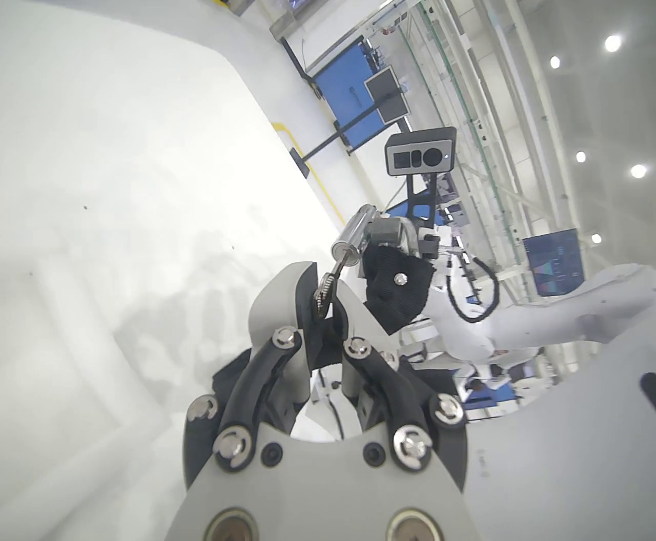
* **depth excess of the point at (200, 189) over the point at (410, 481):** 11.1 in
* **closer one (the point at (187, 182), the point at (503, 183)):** the point at (187, 182)
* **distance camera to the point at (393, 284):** 7.3 in
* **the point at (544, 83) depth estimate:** 124.9 in
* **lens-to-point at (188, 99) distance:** 15.1 in
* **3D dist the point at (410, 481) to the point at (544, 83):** 208.7 in
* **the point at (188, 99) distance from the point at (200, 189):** 7.3 in
